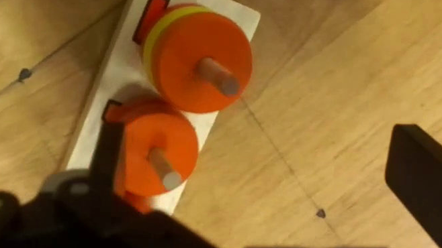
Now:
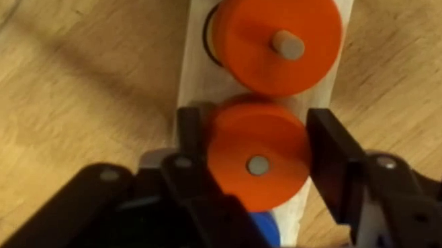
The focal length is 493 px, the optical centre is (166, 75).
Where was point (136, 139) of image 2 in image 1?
out of view
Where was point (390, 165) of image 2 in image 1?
on the gripper
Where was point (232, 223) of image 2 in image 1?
on the gripper
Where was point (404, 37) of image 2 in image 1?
hidden
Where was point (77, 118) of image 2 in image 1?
out of view
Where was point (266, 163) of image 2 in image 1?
out of view
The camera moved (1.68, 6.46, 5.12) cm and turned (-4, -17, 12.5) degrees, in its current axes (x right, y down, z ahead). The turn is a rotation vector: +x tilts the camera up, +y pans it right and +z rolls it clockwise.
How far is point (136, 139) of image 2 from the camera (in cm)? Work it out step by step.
Same point in image 1: out of view, so can't triangulate
Estimated depth: about 19.2 cm
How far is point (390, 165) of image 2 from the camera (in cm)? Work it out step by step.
Same point in image 1: it moves with the camera, so can't triangulate
Estimated depth: about 12.6 cm
